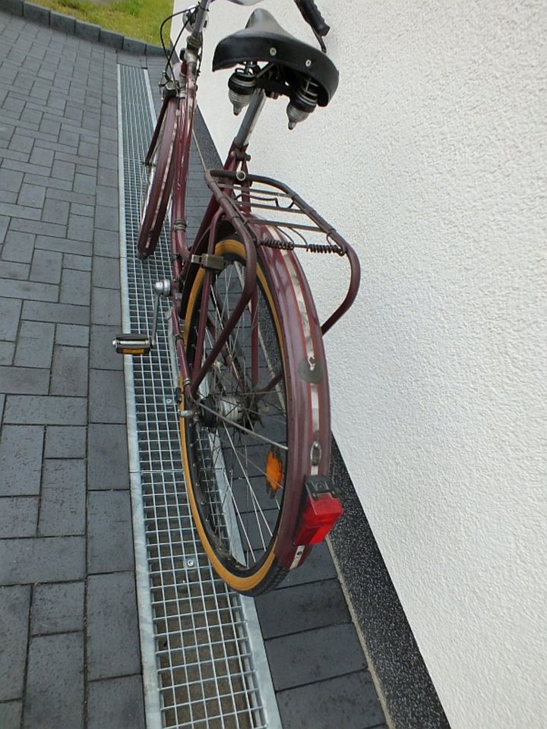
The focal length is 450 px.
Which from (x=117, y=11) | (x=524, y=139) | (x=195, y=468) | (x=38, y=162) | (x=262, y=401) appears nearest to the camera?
(x=524, y=139)

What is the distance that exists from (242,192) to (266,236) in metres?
0.38

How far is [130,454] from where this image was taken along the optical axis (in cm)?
200

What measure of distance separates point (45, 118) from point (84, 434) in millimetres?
3512

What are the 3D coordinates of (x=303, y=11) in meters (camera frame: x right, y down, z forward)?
(0.10, -1.23, 1.57)

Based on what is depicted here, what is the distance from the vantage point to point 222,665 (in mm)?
1570

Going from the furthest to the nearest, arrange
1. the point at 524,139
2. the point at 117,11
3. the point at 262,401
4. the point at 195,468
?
1. the point at 117,11
2. the point at 195,468
3. the point at 262,401
4. the point at 524,139

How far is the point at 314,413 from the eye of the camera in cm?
110

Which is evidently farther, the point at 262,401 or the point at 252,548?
the point at 252,548

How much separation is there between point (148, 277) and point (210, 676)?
2.19 m

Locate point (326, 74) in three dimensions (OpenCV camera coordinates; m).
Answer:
(0.15, -0.83, 1.30)

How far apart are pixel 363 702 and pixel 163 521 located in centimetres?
99

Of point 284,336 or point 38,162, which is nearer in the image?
point 284,336

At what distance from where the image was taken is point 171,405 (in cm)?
225

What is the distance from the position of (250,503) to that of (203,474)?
0.25m

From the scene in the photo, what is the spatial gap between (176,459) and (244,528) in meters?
0.46

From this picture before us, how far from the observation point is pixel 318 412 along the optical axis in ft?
3.63

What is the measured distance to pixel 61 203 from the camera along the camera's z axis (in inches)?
127

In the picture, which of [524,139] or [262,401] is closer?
[524,139]

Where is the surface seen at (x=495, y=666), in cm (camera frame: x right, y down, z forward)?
(59, 80, 119)

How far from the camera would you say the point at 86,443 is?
6.52 ft

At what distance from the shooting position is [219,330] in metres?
1.94

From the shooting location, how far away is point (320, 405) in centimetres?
111
